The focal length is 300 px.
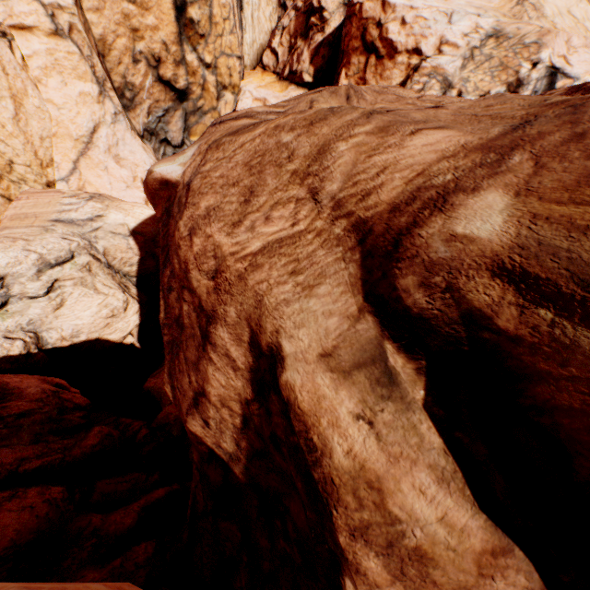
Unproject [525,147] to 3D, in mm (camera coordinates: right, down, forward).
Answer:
(3268, -2089, 4191)

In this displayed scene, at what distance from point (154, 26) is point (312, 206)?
23348 mm

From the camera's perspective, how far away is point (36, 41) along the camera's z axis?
1471cm

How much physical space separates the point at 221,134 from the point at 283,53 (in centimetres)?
2766

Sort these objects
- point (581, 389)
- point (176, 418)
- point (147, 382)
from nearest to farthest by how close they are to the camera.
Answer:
1. point (581, 389)
2. point (176, 418)
3. point (147, 382)

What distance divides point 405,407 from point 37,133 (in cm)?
2054

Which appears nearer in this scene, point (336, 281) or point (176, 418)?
point (336, 281)

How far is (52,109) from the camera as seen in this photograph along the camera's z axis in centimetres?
1546

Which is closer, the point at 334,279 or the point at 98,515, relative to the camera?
the point at 334,279

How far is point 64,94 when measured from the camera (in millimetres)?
15555

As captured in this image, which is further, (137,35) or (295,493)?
(137,35)

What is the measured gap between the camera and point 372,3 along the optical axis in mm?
19312

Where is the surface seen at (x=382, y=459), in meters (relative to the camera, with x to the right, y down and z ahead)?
(1.03, 1.95, 3.49)

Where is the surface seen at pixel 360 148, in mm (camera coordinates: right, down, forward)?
(1063, -2357, 4758)

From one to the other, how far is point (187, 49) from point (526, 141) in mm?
25686

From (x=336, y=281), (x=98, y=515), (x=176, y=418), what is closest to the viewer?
(x=336, y=281)

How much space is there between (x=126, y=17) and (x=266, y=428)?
82.0 feet

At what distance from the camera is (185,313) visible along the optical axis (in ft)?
20.5

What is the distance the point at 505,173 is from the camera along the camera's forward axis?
4.01 meters

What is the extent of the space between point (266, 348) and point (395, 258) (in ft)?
7.45

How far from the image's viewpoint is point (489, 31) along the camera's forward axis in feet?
62.2

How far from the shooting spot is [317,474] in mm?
3650

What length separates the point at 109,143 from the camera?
1714cm
